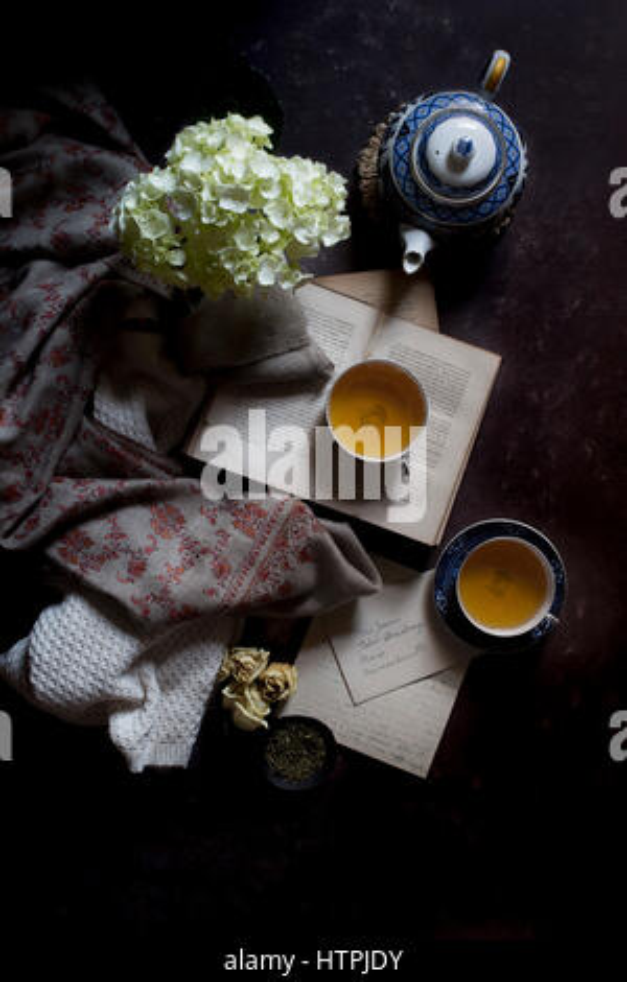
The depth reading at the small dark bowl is 117.2 centimetres.
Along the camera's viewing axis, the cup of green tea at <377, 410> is 118.2 centimetres out.
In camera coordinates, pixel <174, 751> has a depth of 117.7 centimetres.
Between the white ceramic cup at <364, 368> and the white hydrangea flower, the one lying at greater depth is the white ceramic cup.
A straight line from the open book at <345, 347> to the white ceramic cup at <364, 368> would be 3.4 centimetres long.
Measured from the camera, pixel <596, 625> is 122.9 centimetres away.
